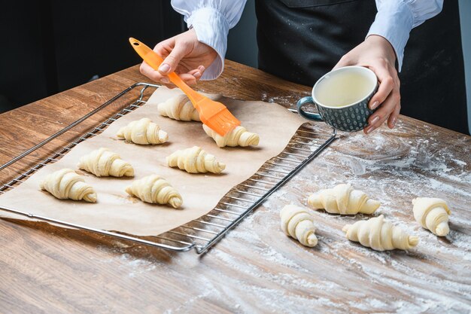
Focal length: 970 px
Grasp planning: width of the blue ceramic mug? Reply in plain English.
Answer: Maybe 9 cm.
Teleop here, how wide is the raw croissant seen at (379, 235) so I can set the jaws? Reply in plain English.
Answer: Something like 4 cm.
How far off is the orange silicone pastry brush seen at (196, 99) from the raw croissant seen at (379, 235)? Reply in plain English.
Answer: Just about 42 cm.
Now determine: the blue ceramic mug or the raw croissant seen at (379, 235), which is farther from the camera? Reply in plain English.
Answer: The blue ceramic mug is more distant.
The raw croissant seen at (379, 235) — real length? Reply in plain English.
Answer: My estimate is 10 cm.
